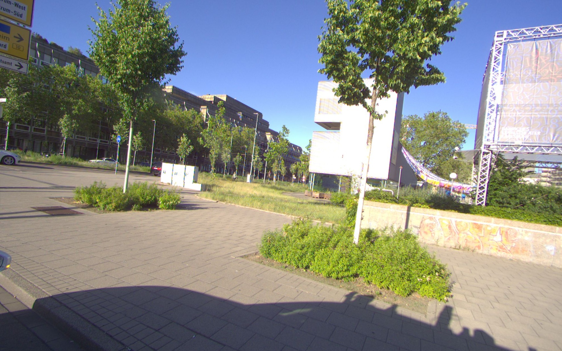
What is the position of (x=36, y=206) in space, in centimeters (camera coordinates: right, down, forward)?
(-614, 55, 722)

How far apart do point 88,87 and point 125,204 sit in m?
56.3

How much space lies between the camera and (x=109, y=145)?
67437 millimetres

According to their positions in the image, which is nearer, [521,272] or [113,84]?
[521,272]

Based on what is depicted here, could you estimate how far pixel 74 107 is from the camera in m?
47.6

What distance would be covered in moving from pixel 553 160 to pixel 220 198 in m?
17.9

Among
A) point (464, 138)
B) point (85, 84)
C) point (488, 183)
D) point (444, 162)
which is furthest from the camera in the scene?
point (464, 138)

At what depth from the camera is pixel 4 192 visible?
881 cm

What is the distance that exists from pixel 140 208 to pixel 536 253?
10.0 m

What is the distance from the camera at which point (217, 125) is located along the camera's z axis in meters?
26.0

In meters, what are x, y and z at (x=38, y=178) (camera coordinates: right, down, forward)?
(-11.96, -0.24, 14.16)

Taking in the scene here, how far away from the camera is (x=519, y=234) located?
7079mm

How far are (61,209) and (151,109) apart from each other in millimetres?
3712

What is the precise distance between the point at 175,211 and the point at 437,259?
6.84 metres

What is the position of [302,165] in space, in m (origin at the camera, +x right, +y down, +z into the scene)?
(3.31, -2.75, 46.61)

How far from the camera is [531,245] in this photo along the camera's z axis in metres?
6.96

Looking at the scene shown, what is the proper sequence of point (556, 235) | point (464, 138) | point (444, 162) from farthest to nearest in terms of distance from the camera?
1. point (464, 138)
2. point (444, 162)
3. point (556, 235)

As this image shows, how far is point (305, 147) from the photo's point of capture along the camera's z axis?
4843cm

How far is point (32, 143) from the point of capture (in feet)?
189

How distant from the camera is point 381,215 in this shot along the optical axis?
28.5 feet

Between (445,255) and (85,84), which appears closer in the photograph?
(445,255)

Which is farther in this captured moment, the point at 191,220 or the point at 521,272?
the point at 191,220

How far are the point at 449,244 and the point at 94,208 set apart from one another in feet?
31.2
